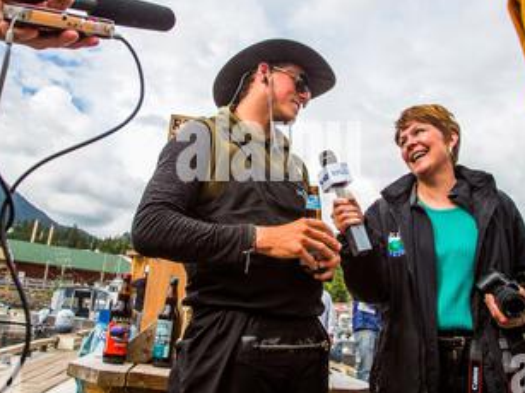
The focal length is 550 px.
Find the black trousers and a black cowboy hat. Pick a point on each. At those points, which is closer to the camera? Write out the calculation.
Black trousers: at (250, 366), depth ≈ 118.1 cm
Black cowboy hat: at (272, 57), depth ≈ 170.9 cm
Depths: 118.1 < 170.9
Answer: black trousers
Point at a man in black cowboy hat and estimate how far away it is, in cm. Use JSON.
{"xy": [245, 241], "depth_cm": 122.9}
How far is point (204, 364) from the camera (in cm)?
118.6
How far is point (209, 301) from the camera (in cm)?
126.3
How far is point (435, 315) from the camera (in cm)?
162.3
